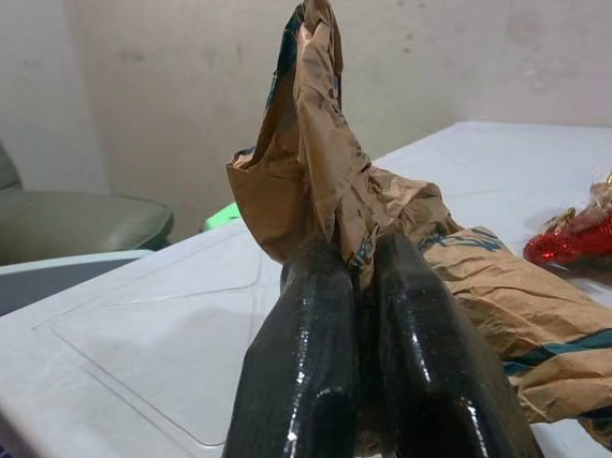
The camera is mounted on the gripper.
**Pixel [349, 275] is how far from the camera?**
Around 7.5 centimetres.

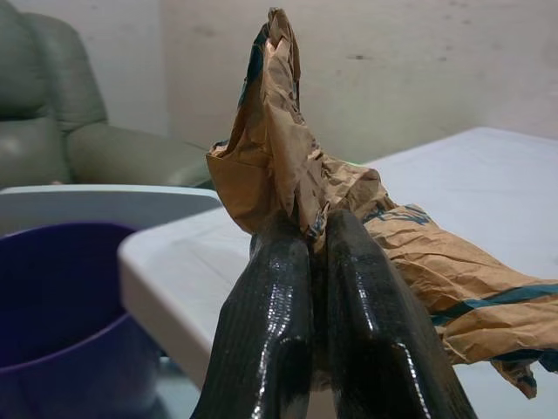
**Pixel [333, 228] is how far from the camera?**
Around 8.1 centimetres.

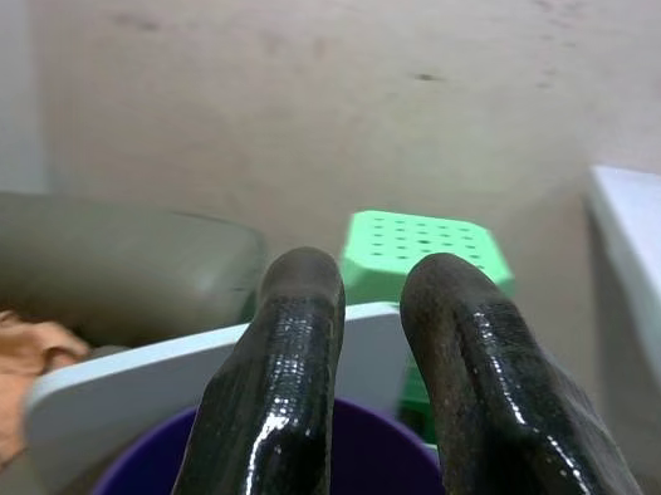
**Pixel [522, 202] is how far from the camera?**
Around 96.2 centimetres.

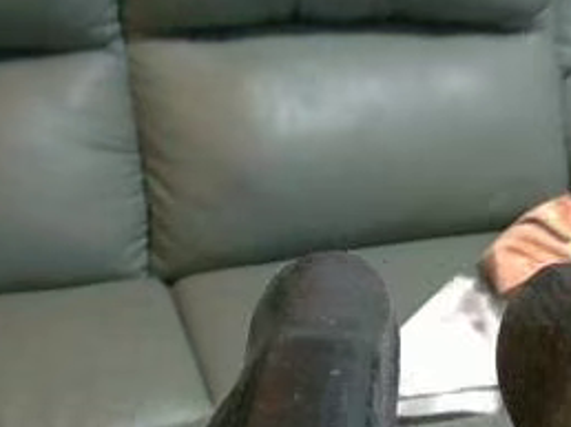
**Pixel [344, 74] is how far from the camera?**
Around 100.5 centimetres.

